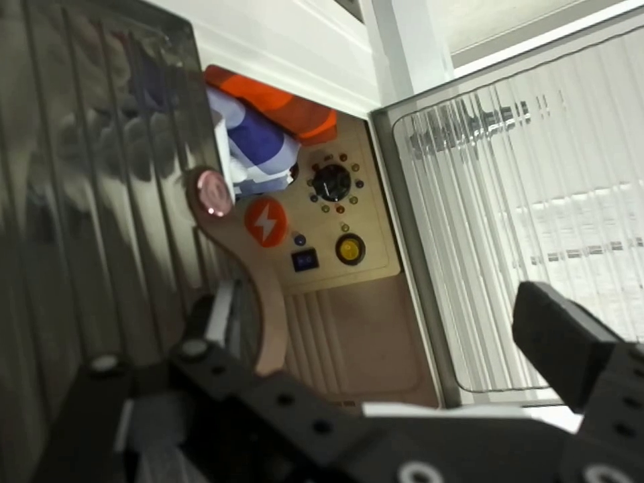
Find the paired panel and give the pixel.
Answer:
(56,201)

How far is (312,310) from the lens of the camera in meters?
0.403

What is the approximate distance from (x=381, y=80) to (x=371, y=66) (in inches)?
0.57

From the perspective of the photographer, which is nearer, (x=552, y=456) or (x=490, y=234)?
(x=552, y=456)

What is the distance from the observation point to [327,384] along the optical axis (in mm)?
410

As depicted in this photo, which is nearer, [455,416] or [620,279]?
[455,416]

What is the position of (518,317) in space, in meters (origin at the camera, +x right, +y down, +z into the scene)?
(0.064, 0.025, 0.166)

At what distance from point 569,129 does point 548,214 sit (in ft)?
0.174

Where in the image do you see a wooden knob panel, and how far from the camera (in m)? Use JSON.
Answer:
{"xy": [325, 222], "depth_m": 0.377}

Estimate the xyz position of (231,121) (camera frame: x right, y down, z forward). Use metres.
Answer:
(-0.051, -0.067, 0.271)

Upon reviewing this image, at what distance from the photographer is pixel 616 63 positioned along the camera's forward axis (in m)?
0.300

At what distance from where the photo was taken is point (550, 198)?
32.0 cm

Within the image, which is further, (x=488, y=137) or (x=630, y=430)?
(x=488, y=137)

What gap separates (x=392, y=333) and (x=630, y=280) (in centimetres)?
15.4

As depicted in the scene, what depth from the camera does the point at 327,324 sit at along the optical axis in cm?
40.0

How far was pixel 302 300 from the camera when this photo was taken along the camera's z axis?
405mm

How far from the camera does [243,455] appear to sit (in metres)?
0.096

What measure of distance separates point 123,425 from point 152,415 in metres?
0.020

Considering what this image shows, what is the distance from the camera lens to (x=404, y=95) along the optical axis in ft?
1.191
